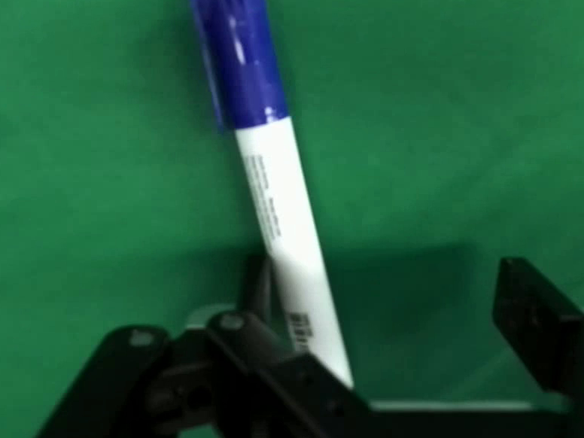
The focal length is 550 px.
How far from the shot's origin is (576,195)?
17.2 cm

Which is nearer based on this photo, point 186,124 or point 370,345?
point 186,124

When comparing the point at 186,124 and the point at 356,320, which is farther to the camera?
the point at 356,320

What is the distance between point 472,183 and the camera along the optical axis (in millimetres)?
168

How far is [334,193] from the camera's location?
166mm

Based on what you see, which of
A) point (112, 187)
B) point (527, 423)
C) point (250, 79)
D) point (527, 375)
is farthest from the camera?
point (527, 375)

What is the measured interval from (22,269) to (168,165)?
0.180ft

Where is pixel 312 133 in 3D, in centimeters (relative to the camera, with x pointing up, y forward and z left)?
(2.5, 16.1, -0.6)

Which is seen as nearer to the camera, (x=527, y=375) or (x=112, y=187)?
(x=112, y=187)

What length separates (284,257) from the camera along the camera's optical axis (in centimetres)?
15.5

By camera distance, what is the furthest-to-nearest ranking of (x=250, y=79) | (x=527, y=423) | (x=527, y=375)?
1. (x=527, y=375)
2. (x=250, y=79)
3. (x=527, y=423)

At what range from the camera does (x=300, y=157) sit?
0.533 ft

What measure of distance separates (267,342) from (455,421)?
39 millimetres

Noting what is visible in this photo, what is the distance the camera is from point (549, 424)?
9.3 cm

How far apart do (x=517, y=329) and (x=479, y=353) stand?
3.6cm

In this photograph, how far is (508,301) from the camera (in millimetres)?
157

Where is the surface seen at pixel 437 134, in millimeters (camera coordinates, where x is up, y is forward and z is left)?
(25, 163, -43)

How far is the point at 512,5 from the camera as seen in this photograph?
15.5 cm

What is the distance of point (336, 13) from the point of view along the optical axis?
0.152 metres

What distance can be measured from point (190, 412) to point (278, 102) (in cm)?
7.9

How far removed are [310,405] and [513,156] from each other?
113 millimetres

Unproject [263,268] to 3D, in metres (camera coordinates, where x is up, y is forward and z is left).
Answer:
(-0.013, 0.150, 0.008)
